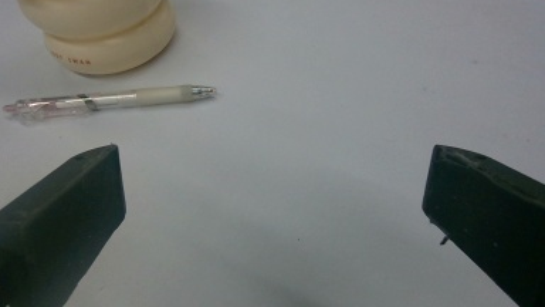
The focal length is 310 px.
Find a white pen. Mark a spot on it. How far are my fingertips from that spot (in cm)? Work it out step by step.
Where the fingertips would meet: at (267, 159), depth ~ 11.2 cm
White pen: at (31, 110), depth ~ 20.9 cm
Forward = object depth - fingertip depth = 20.9 - 11.2 = 9.7 cm
Right of the fingertips ~ -15.3 cm
Down from the fingertips ~ -2.6 cm
Distance = sqrt(forward**2 + right**2 + down**2) = sqrt(9.7**2 + (-15.3)**2 + (-2.6)**2) = 18.3 cm
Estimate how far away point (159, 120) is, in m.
0.204
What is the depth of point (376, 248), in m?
0.142
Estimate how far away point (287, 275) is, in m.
0.138
